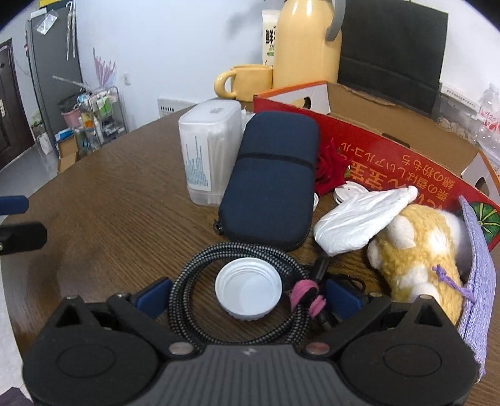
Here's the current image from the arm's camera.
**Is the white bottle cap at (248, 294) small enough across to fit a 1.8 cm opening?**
No

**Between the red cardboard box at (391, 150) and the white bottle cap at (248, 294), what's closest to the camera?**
The white bottle cap

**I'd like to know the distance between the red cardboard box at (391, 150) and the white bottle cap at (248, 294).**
Approximately 18.0 cm

